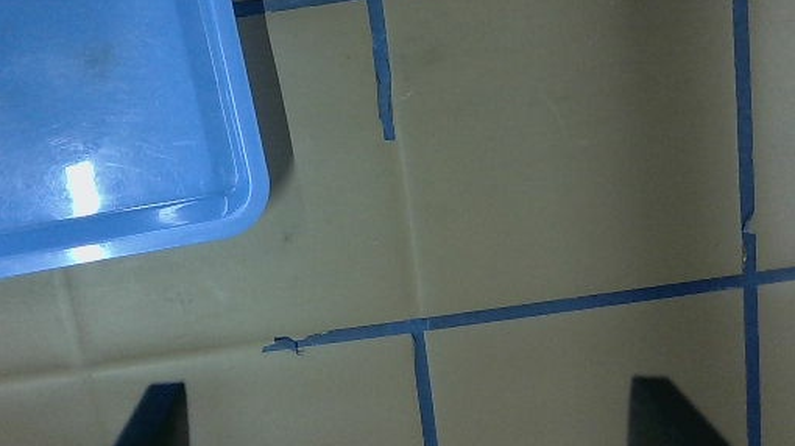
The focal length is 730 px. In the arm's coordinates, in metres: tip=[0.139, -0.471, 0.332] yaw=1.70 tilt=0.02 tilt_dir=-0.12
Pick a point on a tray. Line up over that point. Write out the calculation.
Tray: pixel (247, 183)
Spot straight below the gripper: (372, 153)
Offset right in the picture ≈ -0.083 m
Offset up in the picture ≈ -0.014 m
Picture right, in the arm's axes = (cos(yaw), sin(yaw)) = (cos(1.70), sin(1.70)) = (-0.129, 0.992)
Picture up, in the arm's axes = (-sin(yaw), cos(yaw)) = (-0.992, -0.129)
Move = offset right × picture right + offset up × picture up = -0.083 × (-0.129, 0.992) + (-0.014) × (-0.992, -0.129) = (0.025, -0.081) m
Target = tip + move = (0.139, -0.471) + (0.025, -0.081) = (0.164, -0.552) m
Length of the move = √(0.025² + (-0.081)²) = 0.085 m
Already lined up (within 0.02 m)? 0.085 ≥ 0.02, so no
